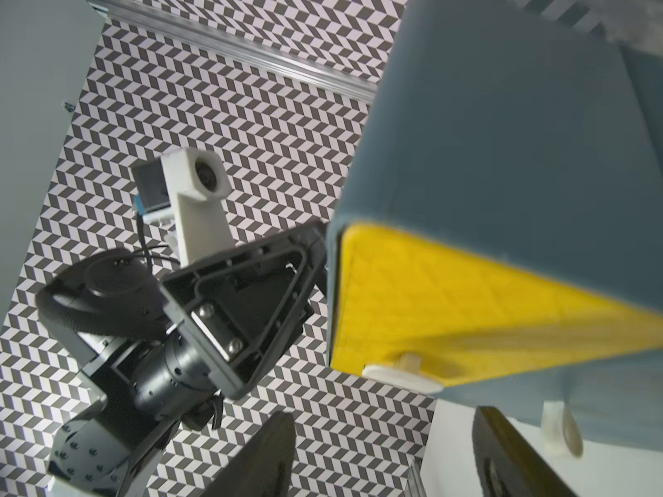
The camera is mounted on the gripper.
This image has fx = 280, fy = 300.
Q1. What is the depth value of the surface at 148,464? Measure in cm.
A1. 25

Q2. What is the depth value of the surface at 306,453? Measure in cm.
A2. 63

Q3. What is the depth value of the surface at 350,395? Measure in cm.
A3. 63

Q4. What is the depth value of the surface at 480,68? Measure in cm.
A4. 6

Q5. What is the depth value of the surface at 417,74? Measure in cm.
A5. 6

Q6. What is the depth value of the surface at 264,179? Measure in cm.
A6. 66

